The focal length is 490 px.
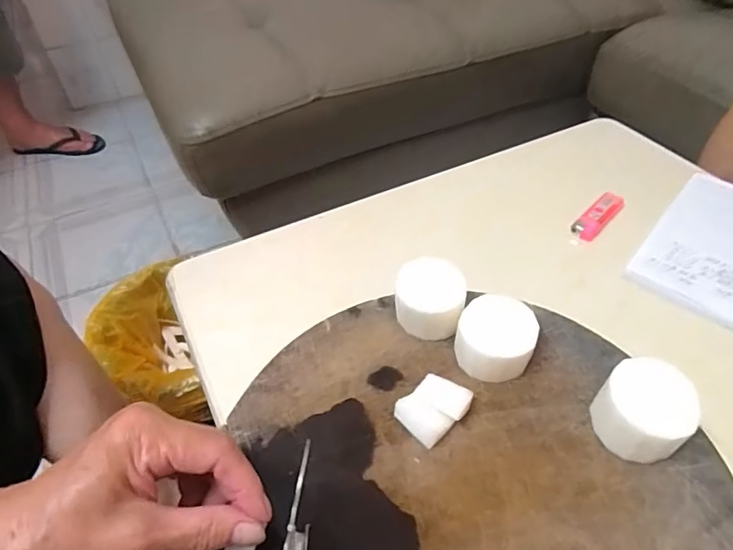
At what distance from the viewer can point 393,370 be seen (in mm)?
344

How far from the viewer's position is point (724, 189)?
1.763 feet

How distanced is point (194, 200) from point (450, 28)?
2.560 feet

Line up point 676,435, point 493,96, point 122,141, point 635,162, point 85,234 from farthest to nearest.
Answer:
point 122,141
point 85,234
point 493,96
point 635,162
point 676,435

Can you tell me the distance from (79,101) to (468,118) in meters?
1.438

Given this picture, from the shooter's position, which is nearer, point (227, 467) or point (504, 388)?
point (227, 467)

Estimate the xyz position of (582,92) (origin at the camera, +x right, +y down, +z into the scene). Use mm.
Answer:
(501, -425, 1140)

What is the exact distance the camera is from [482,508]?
282mm

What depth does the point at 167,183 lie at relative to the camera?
1387 millimetres

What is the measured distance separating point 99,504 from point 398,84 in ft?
2.812

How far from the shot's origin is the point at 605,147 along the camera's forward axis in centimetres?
59.0

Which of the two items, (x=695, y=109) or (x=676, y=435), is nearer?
(x=676, y=435)

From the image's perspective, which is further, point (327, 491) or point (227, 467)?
point (327, 491)

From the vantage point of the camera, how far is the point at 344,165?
103.5 centimetres

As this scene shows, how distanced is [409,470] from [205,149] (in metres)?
0.673

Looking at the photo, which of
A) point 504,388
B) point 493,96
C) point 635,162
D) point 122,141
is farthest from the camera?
point 122,141

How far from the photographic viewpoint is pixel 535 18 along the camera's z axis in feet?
3.683

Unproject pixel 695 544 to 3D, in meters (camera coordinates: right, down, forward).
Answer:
(0.178, 0.146, 0.266)

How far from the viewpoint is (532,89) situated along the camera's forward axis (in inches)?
42.87

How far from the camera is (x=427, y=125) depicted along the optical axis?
3.413 feet

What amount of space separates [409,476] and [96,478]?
16.7 centimetres

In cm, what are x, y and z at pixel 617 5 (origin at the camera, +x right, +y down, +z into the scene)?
(58.4, -62.8, 114.3)

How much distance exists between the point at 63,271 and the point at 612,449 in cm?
119.1
